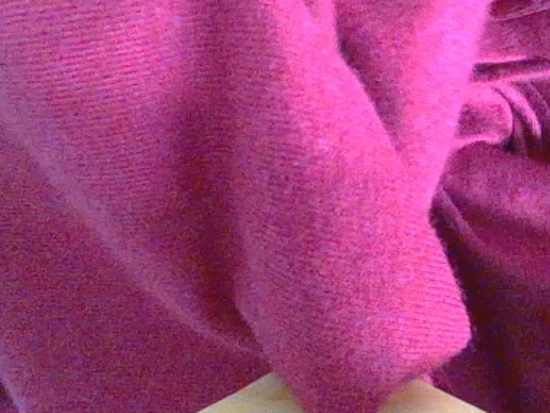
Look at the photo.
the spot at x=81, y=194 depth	3.4 in
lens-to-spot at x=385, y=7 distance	3.7 in
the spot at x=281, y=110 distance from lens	2.8 in
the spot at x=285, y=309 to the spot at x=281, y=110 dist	1.0 in
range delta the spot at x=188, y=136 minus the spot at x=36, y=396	-1.5 in
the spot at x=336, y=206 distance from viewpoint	2.8 in
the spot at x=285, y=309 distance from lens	2.9 in
